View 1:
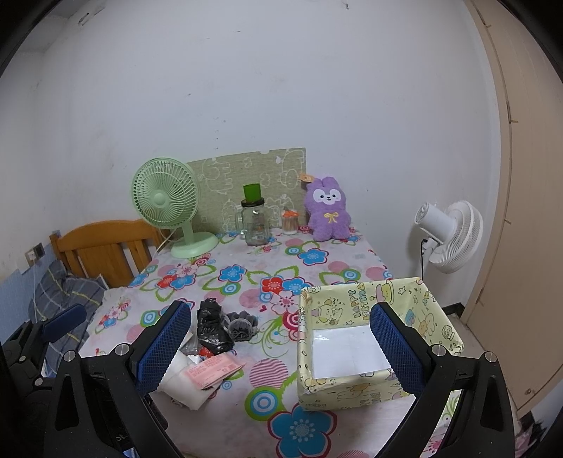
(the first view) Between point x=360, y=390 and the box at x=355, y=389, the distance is 0.7 cm.
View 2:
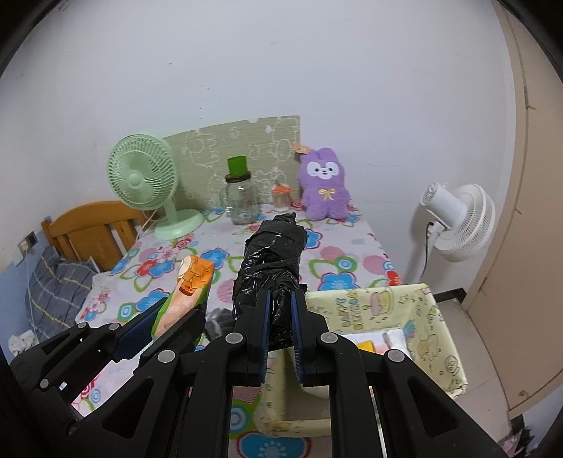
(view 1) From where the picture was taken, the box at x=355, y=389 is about 17.3 cm away.
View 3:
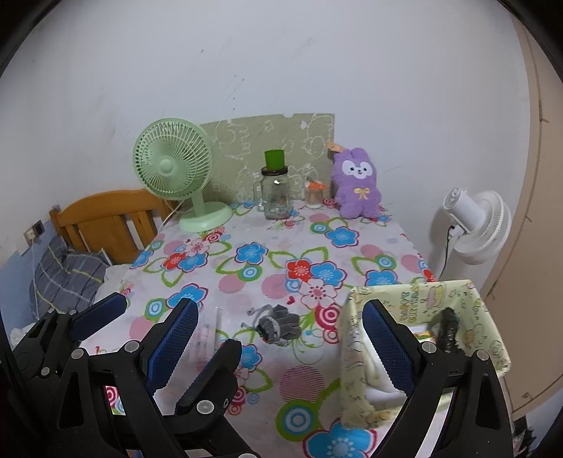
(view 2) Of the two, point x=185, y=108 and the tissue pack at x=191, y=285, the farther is point x=185, y=108.
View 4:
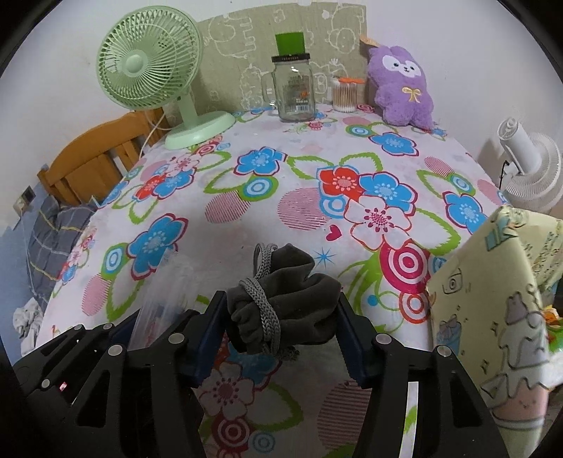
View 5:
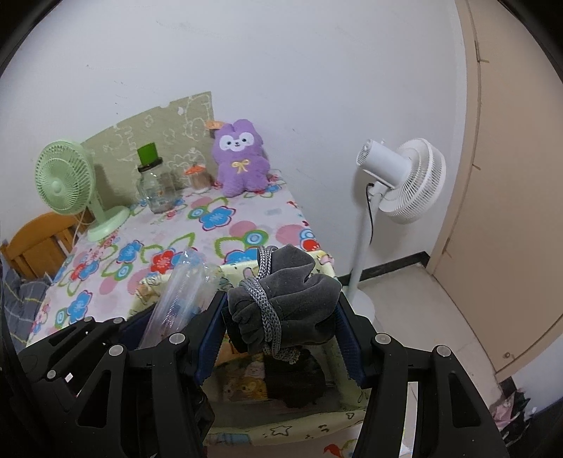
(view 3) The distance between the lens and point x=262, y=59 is 46.6 cm.
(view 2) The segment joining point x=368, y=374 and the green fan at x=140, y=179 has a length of 56.4 cm.
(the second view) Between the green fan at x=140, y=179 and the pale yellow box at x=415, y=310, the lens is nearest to the pale yellow box.
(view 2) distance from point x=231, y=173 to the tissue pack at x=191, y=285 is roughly 46.5 cm
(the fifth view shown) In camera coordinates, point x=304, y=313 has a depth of 9.5 cm.
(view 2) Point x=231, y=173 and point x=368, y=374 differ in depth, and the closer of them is point x=368, y=374.
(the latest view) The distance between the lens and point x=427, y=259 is 112.9 cm.
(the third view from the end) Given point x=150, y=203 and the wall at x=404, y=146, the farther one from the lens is point x=150, y=203.
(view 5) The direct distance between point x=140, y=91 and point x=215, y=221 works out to 47.2 cm.
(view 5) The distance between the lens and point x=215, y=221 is 45.1 cm.
